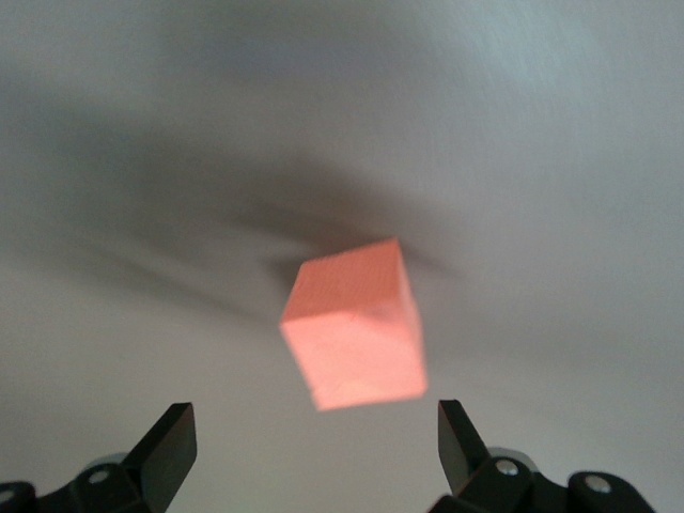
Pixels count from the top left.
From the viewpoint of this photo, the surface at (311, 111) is 205 mm away.
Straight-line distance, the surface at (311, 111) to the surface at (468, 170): 85 mm.
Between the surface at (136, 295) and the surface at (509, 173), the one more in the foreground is the surface at (509, 173).
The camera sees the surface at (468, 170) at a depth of 211 mm.
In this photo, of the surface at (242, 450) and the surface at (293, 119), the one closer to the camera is the surface at (293, 119).
